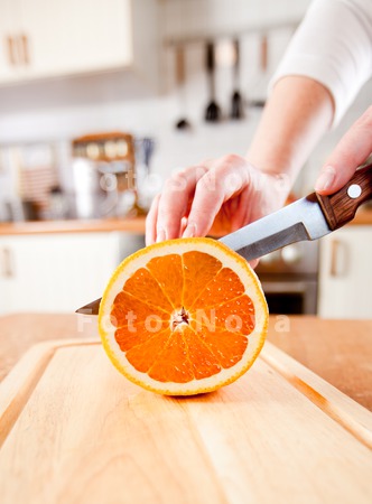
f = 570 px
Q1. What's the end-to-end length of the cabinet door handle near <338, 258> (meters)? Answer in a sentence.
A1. The span of the cabinet door handle near <338, 258> along its longest direction is 0.11 m.

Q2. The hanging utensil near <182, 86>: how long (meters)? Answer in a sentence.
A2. Measured end to end, the hanging utensil near <182, 86> is approximately 0.33 m.

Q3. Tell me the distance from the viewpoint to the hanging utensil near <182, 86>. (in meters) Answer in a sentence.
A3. The z-distance from the camera to the hanging utensil near <182, 86> is 2.31 m.

